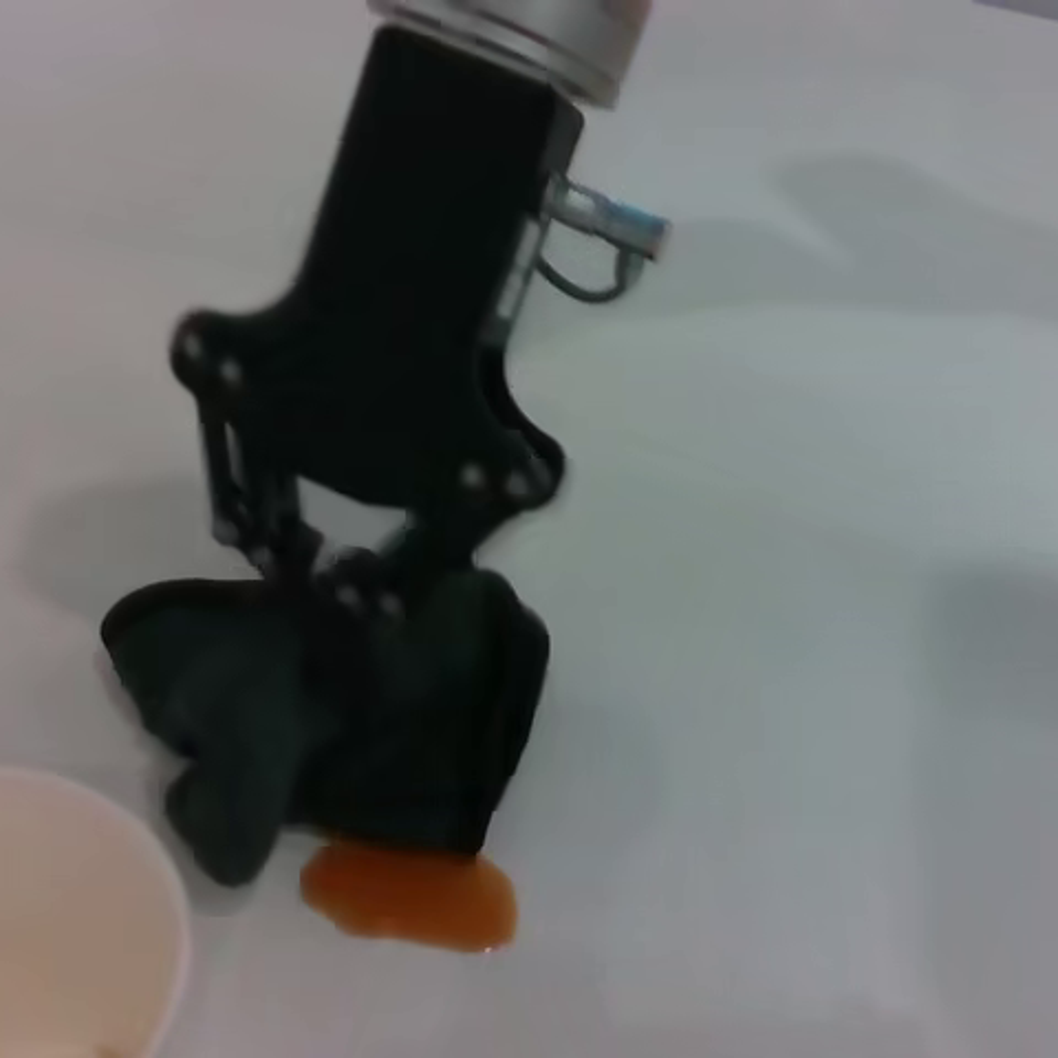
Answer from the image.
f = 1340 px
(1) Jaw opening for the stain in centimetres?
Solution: 2.1 cm
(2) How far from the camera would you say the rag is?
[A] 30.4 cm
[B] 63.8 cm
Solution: A
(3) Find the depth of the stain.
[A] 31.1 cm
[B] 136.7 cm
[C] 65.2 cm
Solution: A
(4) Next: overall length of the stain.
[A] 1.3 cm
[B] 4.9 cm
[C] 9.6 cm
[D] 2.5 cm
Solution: B
